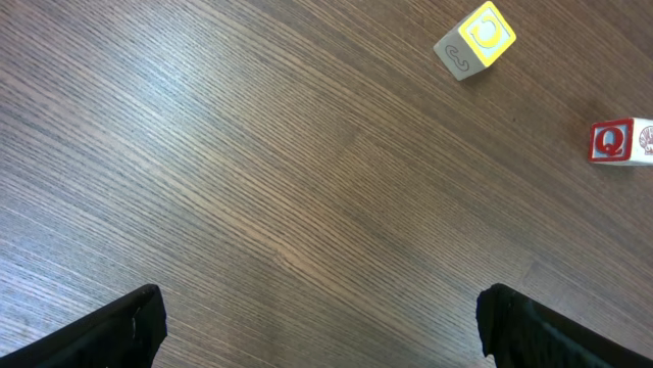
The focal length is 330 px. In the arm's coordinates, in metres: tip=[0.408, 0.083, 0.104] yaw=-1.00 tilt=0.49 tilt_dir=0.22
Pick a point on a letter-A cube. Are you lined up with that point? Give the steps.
Letter-A cube: at (470, 47)
Spot straight below the gripper: (292, 237)
Gap right in the image ≈ 0.103 m
Gap up in the image ≈ 0.118 m
Image right, in the arm's axes = (cos(yaw), sin(yaw)) = (cos(-1.00), sin(-1.00)) = (0.540, -0.841)
Image up, in the arm's axes = (-sin(yaw), cos(yaw)) = (0.841, 0.540)
Move = gap right · image right + gap up · image up = 0.103 · (0.540, -0.841) + 0.118 · (0.841, 0.540) = (0.155, -0.023) m
Goal = tip + move = (0.408, 0.083) + (0.155, -0.023) = (0.563, 0.060) m
Distance to move = √(0.155² + (-0.023)²) = 0.157 m
Lined up (within 0.02 m)? 0.157 ≥ 0.02, so no
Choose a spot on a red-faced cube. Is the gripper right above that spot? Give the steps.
Red-faced cube: at (622, 137)
Spot straight below the gripper: (292, 237)
Gap right in the image ≈ 0.226 m
Gap up in the image ≈ 0.069 m
Image right, in the arm's axes = (cos(yaw), sin(yaw)) = (cos(-1.00), sin(-1.00)) = (0.540, -0.841)
Image up, in the arm's axes = (-sin(yaw), cos(yaw)) = (0.841, 0.540)
Move = gap right · image right + gap up · image up = 0.226 · (0.540, -0.841) + 0.069 · (0.841, 0.540) = (0.180, -0.153) m
Goal = tip + move = (0.408, 0.083) + (0.180, -0.153) = (0.588, -0.070) m
Distance to move = √(0.180² + (-0.153)²) = 0.236 m
Lined up (within 0.02 m)? 0.236 ≥ 0.02, so no
